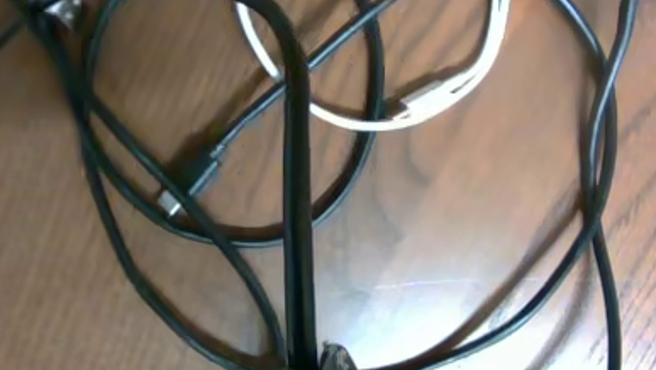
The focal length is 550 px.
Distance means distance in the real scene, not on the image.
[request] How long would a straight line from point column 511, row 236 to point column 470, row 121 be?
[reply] About 49 millimetres
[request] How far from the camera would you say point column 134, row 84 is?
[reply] About 200 millimetres
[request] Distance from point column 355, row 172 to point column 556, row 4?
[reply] About 102 millimetres
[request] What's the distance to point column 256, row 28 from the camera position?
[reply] About 204 millimetres
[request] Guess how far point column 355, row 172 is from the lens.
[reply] About 212 millimetres
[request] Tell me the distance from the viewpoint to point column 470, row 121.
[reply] About 218 millimetres
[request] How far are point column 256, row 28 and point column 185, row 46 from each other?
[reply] About 27 millimetres
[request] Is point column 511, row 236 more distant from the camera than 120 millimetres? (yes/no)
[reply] Yes
